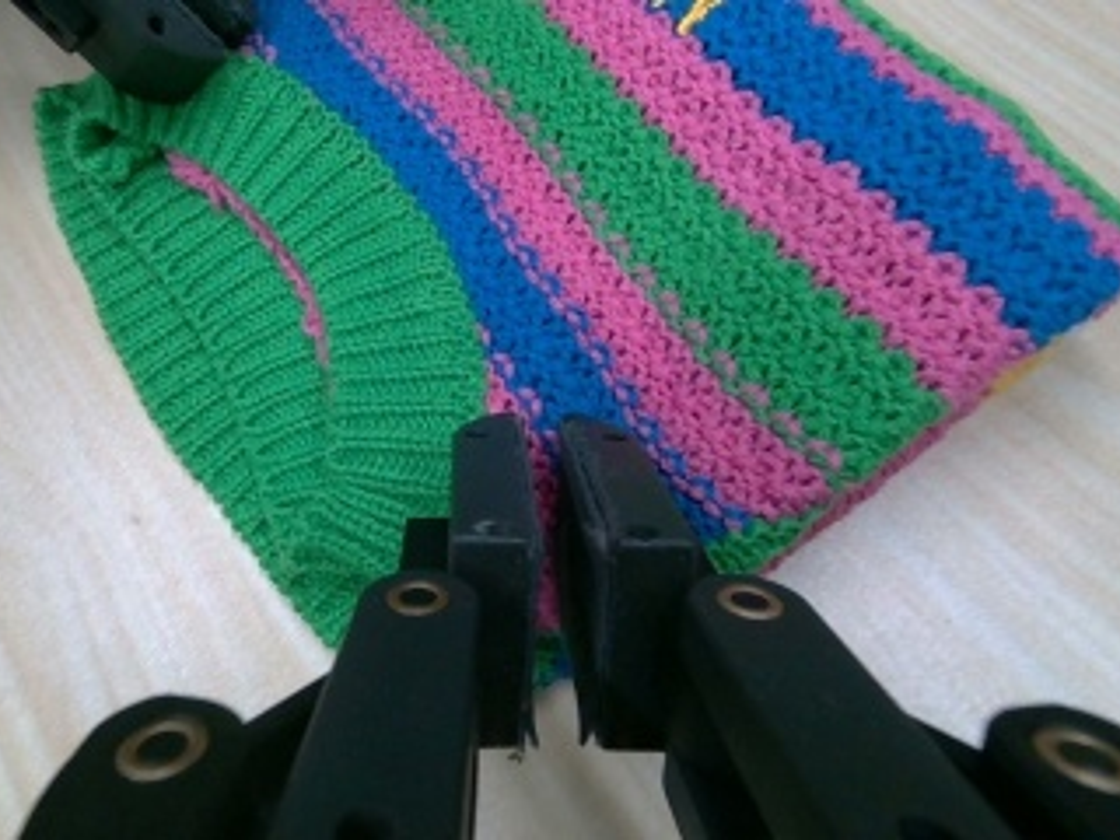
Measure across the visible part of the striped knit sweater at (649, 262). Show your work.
Real size: about 13.7 cm
Endpoints: (122, 351), (1096, 188)
Size in pixels = sqrt((1096 - 122)^2 + (351 - 188)^2) = 988 px
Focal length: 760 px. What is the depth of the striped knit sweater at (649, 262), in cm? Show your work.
Distance from the camera = focal length * real size / size in pixels = 760 * 13.7 / 988 = 10.5 cm
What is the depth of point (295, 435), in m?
0.105
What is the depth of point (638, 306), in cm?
9.6
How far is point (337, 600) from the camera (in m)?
0.097
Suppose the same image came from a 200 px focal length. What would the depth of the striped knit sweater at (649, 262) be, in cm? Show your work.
Distance from the camera = focal length * real size / size in pixels = 200 * 13.7 / 988 = 2.8 cm
